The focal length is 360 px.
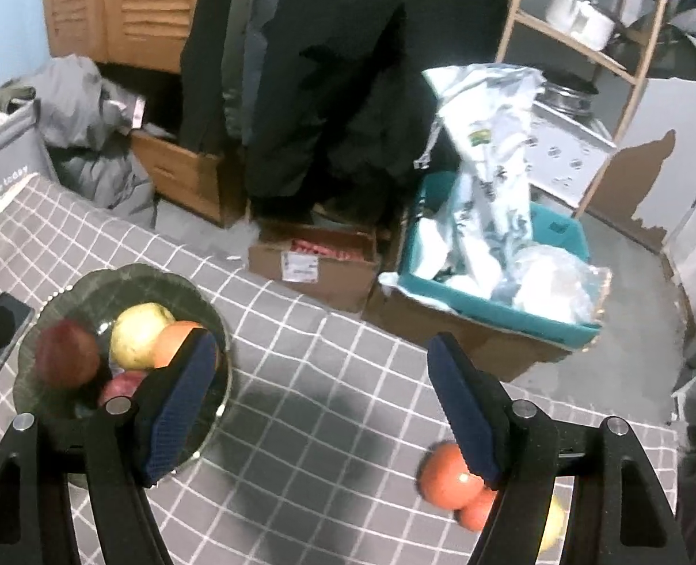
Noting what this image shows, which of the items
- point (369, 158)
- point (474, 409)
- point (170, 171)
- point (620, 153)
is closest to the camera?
point (474, 409)

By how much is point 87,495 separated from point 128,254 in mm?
295

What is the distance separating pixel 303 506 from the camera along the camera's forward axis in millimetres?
268

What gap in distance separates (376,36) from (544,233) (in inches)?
19.55

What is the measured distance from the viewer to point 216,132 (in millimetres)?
568

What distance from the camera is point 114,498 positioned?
0.046 meters

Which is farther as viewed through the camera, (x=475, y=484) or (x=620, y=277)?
(x=620, y=277)

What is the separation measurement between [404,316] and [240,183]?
0.572 m

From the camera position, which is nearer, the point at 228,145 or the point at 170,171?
the point at 228,145

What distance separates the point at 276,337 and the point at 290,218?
0.522m

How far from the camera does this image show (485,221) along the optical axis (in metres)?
0.507

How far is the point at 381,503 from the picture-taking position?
0.947ft

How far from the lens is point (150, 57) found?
58.8 cm

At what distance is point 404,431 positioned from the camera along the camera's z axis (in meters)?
0.334

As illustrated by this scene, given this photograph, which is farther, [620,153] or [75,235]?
[620,153]

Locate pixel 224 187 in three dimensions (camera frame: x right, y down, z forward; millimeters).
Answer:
(-306, -233, 819)

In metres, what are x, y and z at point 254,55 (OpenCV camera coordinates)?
(-0.135, -0.335, 0.435)

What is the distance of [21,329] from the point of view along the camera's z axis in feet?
0.975

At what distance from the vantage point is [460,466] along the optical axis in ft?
0.878

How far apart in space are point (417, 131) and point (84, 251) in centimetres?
51.3

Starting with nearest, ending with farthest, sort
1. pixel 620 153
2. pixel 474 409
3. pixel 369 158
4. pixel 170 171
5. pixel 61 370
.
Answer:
pixel 474 409 → pixel 61 370 → pixel 369 158 → pixel 170 171 → pixel 620 153

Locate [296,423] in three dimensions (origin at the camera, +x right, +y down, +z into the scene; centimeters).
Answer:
(-4.5, 13.1, 30.7)

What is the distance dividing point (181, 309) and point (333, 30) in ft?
1.278
